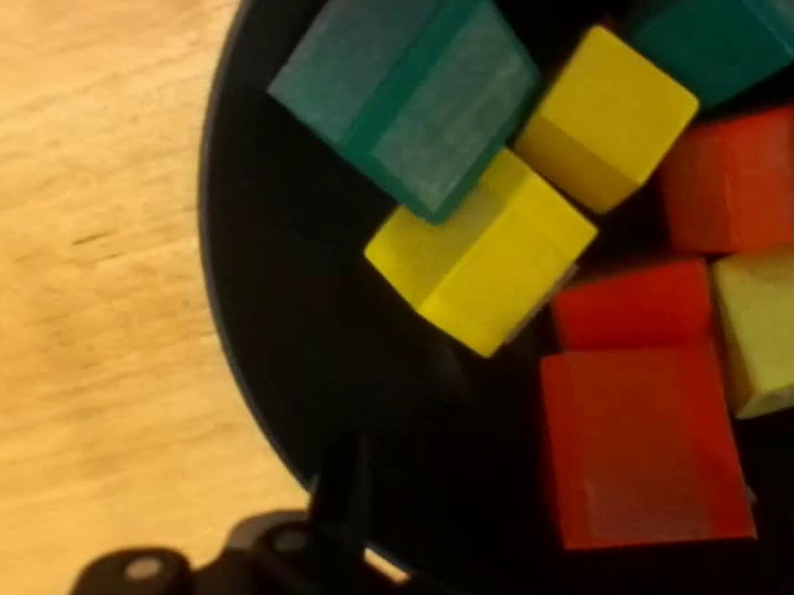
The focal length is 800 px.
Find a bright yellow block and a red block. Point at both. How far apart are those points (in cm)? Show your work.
Bright yellow block: pixel (611, 117), depth: about 17.0 cm
Red block: pixel (743, 168), depth: about 17.3 cm
Difference across the image: about 3.1 cm
Depth difference = 17.3 - 17.0 = 0.3 cm
Distance = sqrt(difference across the image^2 + depth difference^2) = sqrt(3.1^2 + 0.3^2) = 3.1 cm
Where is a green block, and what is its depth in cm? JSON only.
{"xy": [407, 79], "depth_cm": 15.1}
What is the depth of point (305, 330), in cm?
18.4
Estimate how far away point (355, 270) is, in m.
0.203
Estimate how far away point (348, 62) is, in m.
0.153
